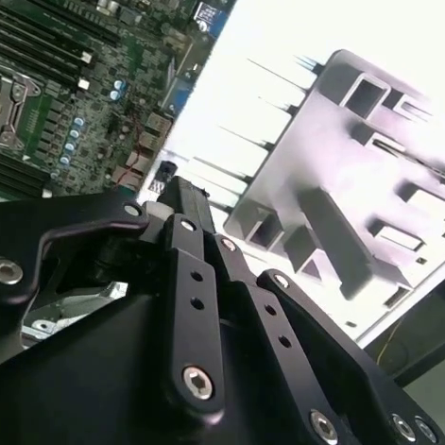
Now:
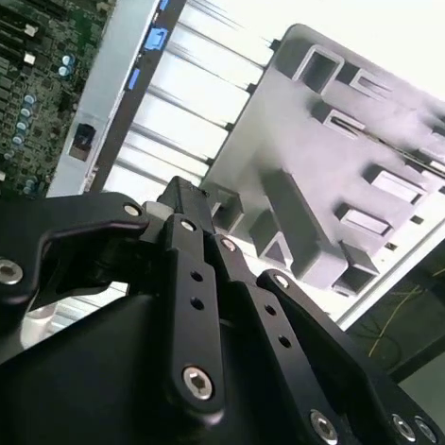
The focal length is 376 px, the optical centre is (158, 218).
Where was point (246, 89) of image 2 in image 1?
[286, 110]
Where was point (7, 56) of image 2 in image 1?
[59, 80]
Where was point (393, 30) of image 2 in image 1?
[435, 56]
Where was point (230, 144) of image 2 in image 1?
[269, 163]
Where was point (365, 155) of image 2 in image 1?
[401, 174]
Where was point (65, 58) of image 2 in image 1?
[117, 82]
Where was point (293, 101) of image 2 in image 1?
[334, 123]
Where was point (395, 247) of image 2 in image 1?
[425, 261]
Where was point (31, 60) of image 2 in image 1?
[85, 86]
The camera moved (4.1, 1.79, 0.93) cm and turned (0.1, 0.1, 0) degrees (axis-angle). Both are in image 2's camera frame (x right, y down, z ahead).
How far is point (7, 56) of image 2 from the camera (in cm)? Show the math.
In image 1: (59, 80)
Lens distortion: small
Corrected for the turn = (59, 80) rotated by (-0.1, -0.1, 0) degrees = (58, 81)
Shift in x = 58 - 7 = 51 px
Pixels from centre = 58 - 158 = -100 px
Depth = (focal length * move right - pixels from centre * move ahead) / shift = (376 * 4.1 - (-100) * 0.93) / 51 = (1541.6 - (-93)) / 51 = 1634.6 / 51 = 32.1 cm
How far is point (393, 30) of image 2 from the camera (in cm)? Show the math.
In image 1: (435, 56)
Lens distortion: too large to triangulate
Depth ~ 30.8 cm
